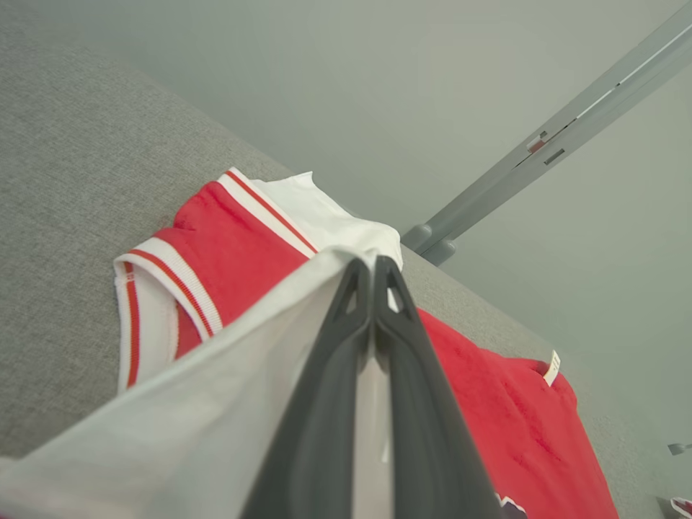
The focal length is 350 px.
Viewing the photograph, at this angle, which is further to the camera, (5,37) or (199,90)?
(199,90)

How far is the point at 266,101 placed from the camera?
56.4 cm

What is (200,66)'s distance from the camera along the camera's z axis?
21.20 inches

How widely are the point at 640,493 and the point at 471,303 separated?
279 millimetres

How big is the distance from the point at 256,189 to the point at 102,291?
11.3 cm

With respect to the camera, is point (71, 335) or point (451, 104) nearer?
point (71, 335)

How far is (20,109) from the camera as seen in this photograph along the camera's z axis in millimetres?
186

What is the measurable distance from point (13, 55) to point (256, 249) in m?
0.187

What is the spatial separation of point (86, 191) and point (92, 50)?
0.463 ft

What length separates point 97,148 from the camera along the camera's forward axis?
7.92 inches

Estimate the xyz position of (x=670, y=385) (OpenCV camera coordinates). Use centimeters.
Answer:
(90.5, 35.4, 92.8)

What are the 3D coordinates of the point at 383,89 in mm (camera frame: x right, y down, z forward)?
(56, -261, 527)

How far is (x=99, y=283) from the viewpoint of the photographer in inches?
6.38

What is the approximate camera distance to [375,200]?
0.666m

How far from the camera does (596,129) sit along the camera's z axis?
523 mm

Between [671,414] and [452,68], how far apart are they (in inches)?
47.42

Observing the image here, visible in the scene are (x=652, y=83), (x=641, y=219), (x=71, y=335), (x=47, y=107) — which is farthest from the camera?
(x=641, y=219)

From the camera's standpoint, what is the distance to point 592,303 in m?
0.765

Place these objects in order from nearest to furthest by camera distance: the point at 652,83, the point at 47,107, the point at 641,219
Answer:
the point at 47,107
the point at 652,83
the point at 641,219

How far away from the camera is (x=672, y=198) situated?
0.577 m

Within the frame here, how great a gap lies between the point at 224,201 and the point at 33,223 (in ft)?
0.311

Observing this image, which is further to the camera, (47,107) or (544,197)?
(544,197)

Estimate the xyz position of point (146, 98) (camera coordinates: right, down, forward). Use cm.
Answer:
(-14.3, -11.6, 25.0)
